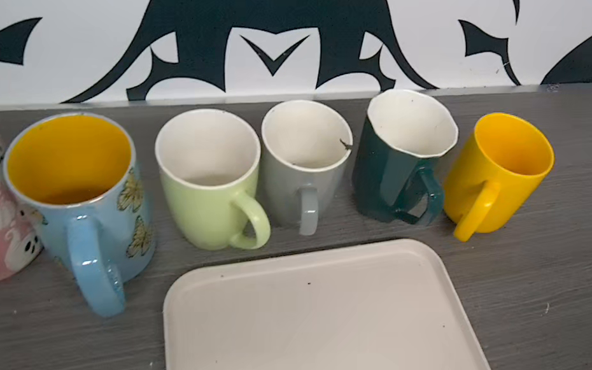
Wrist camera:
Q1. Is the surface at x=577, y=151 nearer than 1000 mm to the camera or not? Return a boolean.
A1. true

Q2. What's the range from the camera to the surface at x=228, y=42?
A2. Looks like 534 mm.

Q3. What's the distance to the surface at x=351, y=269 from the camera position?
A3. Somewhere near 416 mm.

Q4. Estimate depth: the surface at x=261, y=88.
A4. It's roughly 587 mm from the lens.

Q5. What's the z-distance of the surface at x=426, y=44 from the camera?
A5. 600 mm.

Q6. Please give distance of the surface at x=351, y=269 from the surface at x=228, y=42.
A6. Around 296 mm.

